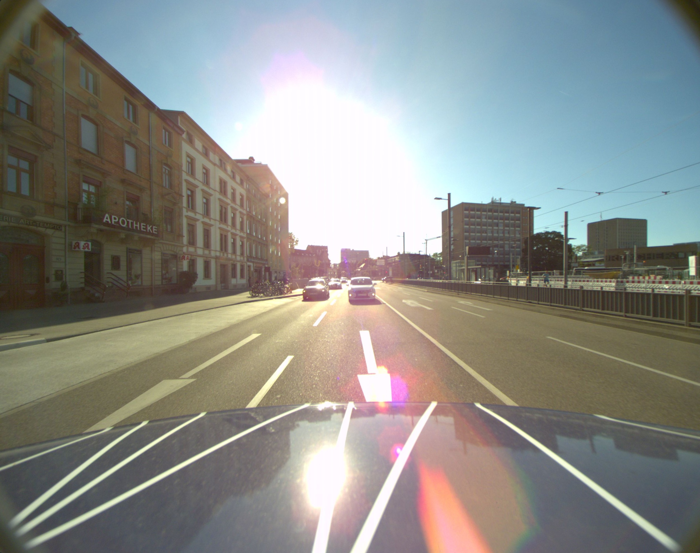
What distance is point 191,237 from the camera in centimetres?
2502

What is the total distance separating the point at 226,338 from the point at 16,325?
8.35 meters

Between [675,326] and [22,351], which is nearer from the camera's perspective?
[22,351]

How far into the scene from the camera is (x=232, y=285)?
106 feet

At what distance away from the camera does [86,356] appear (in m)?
5.36

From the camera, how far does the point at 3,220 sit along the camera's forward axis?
11.1 metres

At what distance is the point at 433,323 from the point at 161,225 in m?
22.9

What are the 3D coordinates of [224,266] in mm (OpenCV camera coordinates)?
(-16118, -1546, 31177)

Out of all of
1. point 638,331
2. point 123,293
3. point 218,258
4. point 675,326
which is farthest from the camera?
point 218,258

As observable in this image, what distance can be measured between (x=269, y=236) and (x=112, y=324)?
4024 centimetres

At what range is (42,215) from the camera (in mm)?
12471

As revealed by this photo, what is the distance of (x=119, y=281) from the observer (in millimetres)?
16017

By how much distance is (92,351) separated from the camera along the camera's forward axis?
5729 mm

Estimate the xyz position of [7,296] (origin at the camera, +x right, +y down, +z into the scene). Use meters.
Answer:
(-16.06, 0.81, 11.50)

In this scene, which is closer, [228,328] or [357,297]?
[228,328]

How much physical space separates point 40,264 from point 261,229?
31.7 meters

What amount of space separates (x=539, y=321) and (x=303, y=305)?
11.3 meters

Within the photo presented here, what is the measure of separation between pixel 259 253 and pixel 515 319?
4007 centimetres

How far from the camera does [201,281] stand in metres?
25.9

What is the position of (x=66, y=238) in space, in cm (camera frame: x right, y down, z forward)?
(-1568, -223, 1352)

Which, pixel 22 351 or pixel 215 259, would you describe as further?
pixel 215 259

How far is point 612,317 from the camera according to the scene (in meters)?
8.27

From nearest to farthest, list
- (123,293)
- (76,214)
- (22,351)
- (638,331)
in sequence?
(22,351) → (638,331) → (76,214) → (123,293)
